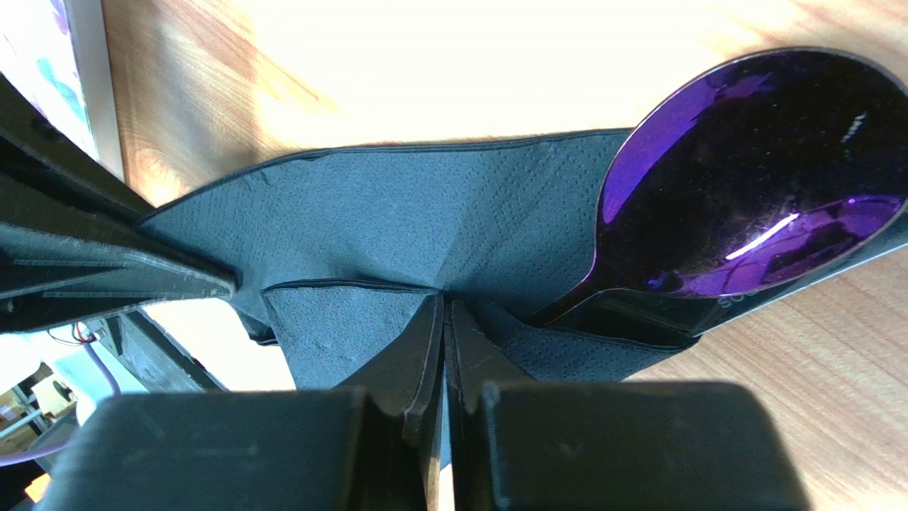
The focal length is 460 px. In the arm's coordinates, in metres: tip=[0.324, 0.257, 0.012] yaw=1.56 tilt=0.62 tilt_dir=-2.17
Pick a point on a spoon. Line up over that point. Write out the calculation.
Spoon: pixel (755, 183)
Where the gripper would land: (451, 301)
Gap right in the image ≈ 0.071 m
Gap up in the image ≈ 0.060 m
Image right, in the arm's axes = (cos(yaw), sin(yaw)) = (cos(1.56), sin(1.56)) = (0.011, 1.000)
Image up, in the arm's axes = (-sin(yaw), cos(yaw)) = (-1.000, 0.011)
Move = gap right × image right + gap up × image up = 0.071 × (0.011, 1.000) + 0.060 × (-1.000, 0.011) = (-0.059, 0.072) m
Target = tip + move = (0.324, 0.257) + (-0.059, 0.072) = (0.265, 0.329) m
Distance to move = √((-0.059)² + 0.072²) = 0.093 m
Lined up before the move (within 0.02 m)? 0.093 ≥ 0.02, so no
